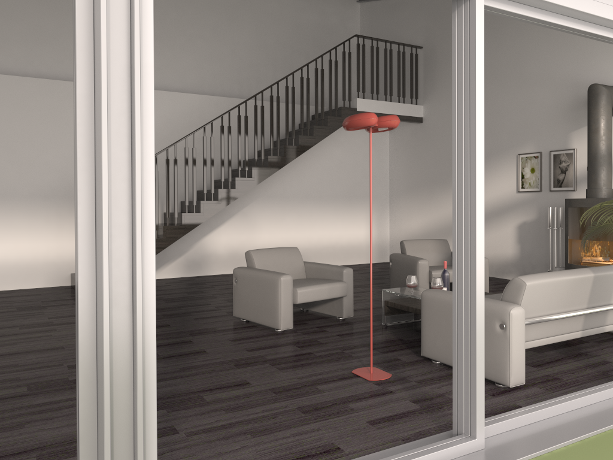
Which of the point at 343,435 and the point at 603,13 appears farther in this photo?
the point at 603,13

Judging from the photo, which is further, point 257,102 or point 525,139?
point 257,102

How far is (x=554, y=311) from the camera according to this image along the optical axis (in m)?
3.64

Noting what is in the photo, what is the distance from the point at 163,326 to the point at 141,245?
12.3 feet

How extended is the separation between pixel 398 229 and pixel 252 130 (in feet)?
11.6

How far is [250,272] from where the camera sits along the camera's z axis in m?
5.22

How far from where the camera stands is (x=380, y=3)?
431 inches

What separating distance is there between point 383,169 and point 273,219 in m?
2.64

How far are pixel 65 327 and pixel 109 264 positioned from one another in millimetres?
4001

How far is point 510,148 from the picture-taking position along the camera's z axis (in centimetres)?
818

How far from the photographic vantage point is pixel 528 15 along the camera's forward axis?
2.77 m

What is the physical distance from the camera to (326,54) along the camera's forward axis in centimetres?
1116

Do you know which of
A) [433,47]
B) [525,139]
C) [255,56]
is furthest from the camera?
[255,56]

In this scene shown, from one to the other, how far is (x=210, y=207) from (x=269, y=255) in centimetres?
255

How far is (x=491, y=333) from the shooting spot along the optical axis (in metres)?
3.43

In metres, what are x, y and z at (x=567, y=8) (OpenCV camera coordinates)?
(1.39, -1.07, 2.82)

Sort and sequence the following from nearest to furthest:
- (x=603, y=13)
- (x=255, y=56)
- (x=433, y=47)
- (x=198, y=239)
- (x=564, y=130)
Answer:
(x=603, y=13)
(x=564, y=130)
(x=198, y=239)
(x=433, y=47)
(x=255, y=56)

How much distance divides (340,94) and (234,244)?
4.28 metres

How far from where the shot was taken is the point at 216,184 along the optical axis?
8.75 meters

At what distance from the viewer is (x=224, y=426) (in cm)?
284

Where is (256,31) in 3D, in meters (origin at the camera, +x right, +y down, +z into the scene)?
(-0.98, -3.47, 10.36)

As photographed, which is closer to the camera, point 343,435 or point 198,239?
point 343,435

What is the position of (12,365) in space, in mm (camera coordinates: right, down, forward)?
(-2182, 1158, 3934)
